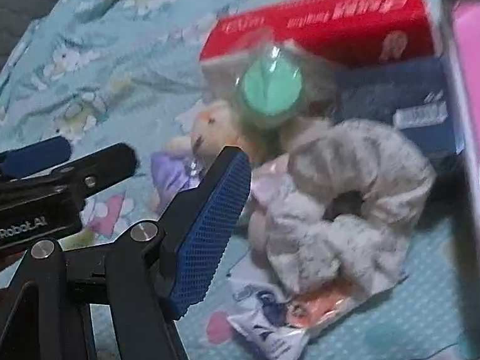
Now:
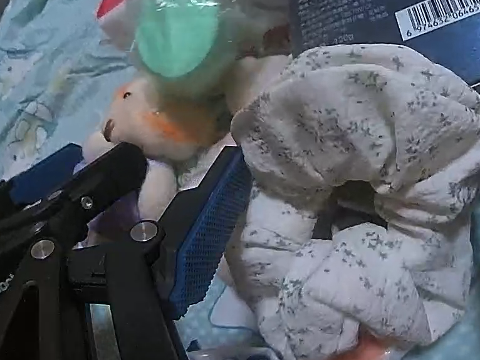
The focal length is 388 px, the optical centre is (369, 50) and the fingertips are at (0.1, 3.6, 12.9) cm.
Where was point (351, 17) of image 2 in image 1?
[371, 107]
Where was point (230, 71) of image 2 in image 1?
[291, 119]
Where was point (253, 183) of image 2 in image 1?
[291, 183]
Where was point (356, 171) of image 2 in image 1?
[356, 185]
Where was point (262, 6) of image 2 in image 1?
[319, 86]
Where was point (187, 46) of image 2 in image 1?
[275, 100]
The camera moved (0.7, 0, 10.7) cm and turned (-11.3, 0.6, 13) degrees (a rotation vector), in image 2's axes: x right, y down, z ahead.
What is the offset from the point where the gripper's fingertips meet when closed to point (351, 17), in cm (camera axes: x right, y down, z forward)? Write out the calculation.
In image 1: (371, 107)
Lens distortion: small
Corrected for the turn = (371, 107) rotated by (11.3, -0.6, -13) degrees = (371, 29)
Shift in x = 371 - 351 = 20 px
Pixels from centre = 371 - 369 = 2 px
Depth = (focal length * move right - pixels from centre * move ahead) / shift = (388 * 0.7 - 2 * 10.7) / 20 = (271.6 - 21.4) / 20 = 250.2 / 20 = 12.5 cm
Right of the camera = (x - centre x) * depth / focal length = (351 - 369) * 12.5 / 388 = -0.6 cm
Down from the camera = (y - centre y) * depth / focal length = (17 - 50) * 12.5 / 388 = -1.1 cm
Offset = (right, down, depth) - fingertips = (-0.6, -1.1, 12.5) - (0.1, 3.6, 12.9) = (-0.7, -4.7, -0.4) cm
Between the fingers? no
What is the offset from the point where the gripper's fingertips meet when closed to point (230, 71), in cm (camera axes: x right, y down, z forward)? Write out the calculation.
In image 1: (291, 119)
Lens distortion: small
Corrected for the turn = (291, 119) rotated by (11.3, -0.6, -13) degrees = (297, 58)
Shift in x = 297 - 230 = 67 px
Pixels from centre = 297 - 369 = -72 px
Depth = (focal length * move right - pixels from centre * move ahead) / shift = (388 * 0.7 - (-72) * 10.7) / 67 = (271.6 - (-770.4)) / 67 = 1042 / 67 = 15.6 cm
Right of the camera ~ -5.8 cm
Down from the camera ~ 0.9 cm
Offset = (right, down, depth) - fingertips = (-5.8, 0.9, 15.6) - (0.1, 3.6, 12.9) = (-5.9, -2.7, 2.7) cm
Between the fingers? no
